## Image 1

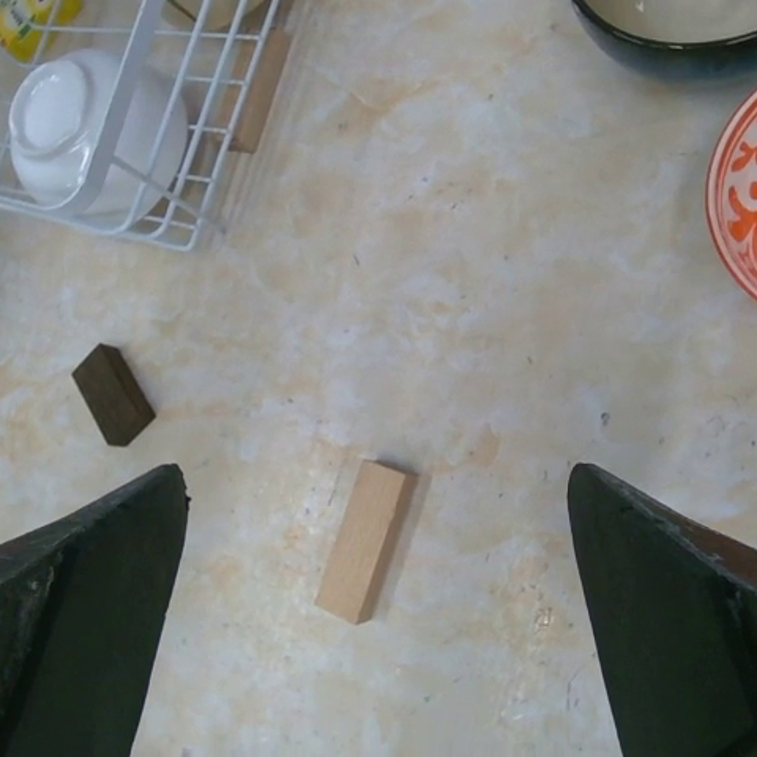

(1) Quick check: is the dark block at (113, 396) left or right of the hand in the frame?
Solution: Left
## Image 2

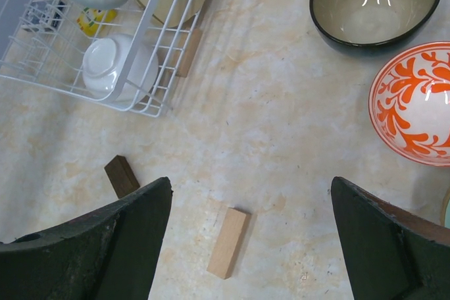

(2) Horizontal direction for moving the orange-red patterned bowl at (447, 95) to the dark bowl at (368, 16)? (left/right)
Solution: Left
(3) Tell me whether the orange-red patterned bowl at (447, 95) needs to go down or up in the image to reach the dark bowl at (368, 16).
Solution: Up
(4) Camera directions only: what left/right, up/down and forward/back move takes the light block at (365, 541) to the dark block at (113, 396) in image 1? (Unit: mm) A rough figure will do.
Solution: 156 mm to the left, 68 mm up and 83 mm forward
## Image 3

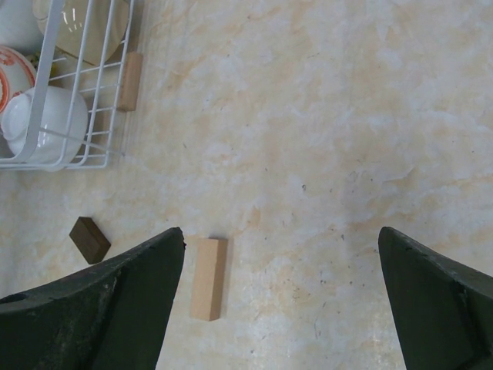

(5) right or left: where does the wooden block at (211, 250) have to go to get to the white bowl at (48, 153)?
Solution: Left
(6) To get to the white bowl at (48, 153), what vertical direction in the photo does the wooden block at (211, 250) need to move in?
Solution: Up
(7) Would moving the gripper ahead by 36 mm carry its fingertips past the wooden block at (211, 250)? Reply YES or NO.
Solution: NO
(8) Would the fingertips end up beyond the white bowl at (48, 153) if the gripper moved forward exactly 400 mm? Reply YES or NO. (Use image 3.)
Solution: YES
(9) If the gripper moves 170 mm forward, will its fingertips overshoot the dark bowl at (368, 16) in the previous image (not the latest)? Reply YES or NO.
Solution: NO
